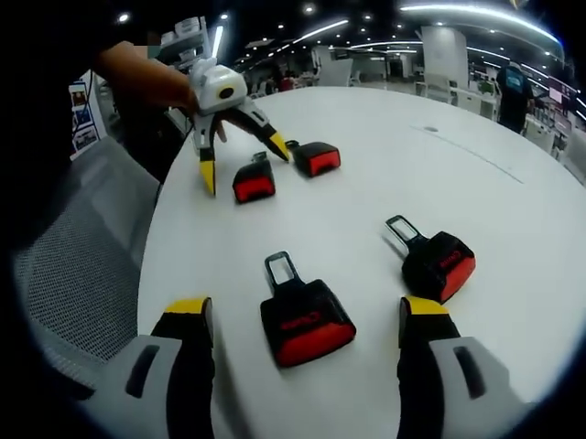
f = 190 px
**Question:** Which is the more distant of pixel (270,84) and pixel (198,174)? Tell me briefly.
**Answer:** Comparing how far pixel (270,84) and pixel (198,174) are from the camera, the farther is pixel (270,84).

**Question:** In this image, which is closer: pixel (374,226) or pixel (389,152)? Tell me briefly.
**Answer:** From the camera's viewpoint, the closer of pixel (374,226) and pixel (389,152) is pixel (374,226).

**Question:** How far does the camera sit from pixel (410,97)? No need to be exact. Tell me briefly.
**Answer:** The z-distance from the camera to pixel (410,97) is 0.65 m.

